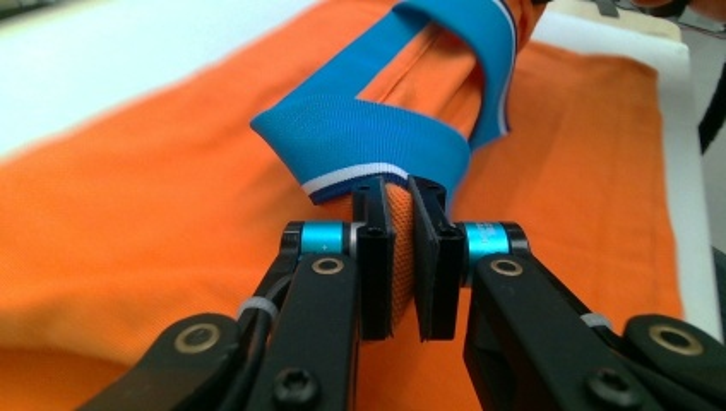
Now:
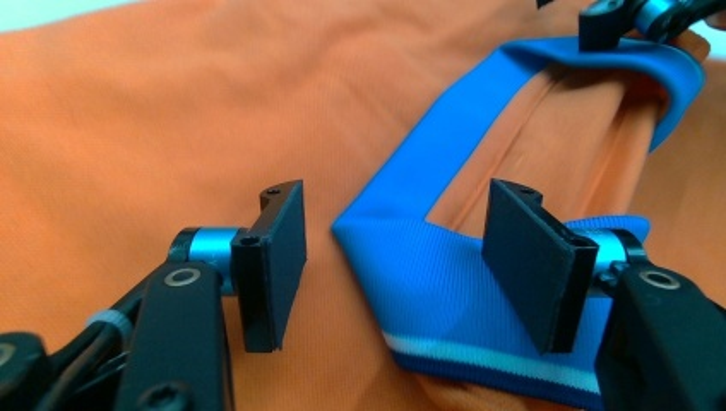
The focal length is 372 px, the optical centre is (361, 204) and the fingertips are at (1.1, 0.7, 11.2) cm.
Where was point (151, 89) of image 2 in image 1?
[139, 153]
